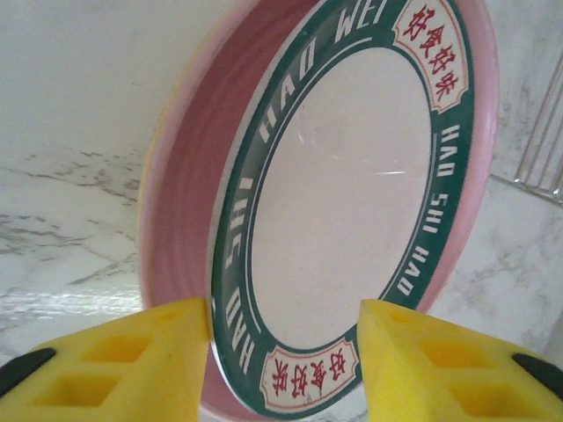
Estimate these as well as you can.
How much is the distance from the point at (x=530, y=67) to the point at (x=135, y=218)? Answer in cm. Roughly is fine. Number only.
29
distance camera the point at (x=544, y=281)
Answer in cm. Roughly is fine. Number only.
44
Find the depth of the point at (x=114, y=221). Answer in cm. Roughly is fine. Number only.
12
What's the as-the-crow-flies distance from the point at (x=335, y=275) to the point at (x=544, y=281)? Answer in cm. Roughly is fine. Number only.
40
